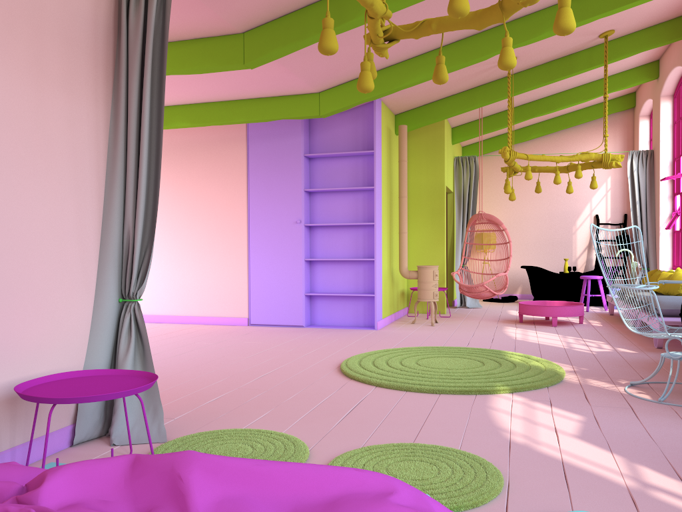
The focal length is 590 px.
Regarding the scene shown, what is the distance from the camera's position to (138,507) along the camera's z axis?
1.53m

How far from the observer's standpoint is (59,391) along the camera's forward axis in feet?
8.55

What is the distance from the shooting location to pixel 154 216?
3512 millimetres

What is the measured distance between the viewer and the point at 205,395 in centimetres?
428

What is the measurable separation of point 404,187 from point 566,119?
543cm

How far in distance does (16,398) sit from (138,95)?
5.79 ft

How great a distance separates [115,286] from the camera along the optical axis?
3419mm

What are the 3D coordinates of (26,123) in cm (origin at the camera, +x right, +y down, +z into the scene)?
(-154, -68, 289)

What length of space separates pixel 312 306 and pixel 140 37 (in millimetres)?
5245

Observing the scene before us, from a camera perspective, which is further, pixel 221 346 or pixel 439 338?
pixel 439 338

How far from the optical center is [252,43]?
201 inches

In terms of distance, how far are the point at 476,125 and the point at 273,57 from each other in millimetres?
6154

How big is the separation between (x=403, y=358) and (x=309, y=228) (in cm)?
324

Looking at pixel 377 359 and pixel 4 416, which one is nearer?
pixel 4 416

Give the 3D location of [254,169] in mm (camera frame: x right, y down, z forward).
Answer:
(-1192, -1287, 8166)

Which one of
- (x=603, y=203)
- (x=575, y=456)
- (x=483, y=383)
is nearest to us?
(x=575, y=456)

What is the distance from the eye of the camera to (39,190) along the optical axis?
9.74 feet

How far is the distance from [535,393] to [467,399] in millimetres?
531

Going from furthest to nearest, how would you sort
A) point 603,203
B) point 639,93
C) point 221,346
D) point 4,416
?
point 603,203 → point 639,93 → point 221,346 → point 4,416

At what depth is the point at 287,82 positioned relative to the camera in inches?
261

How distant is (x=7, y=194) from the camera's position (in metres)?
2.79

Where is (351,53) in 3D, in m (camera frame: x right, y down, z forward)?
(0.11, -2.18, 6.17)
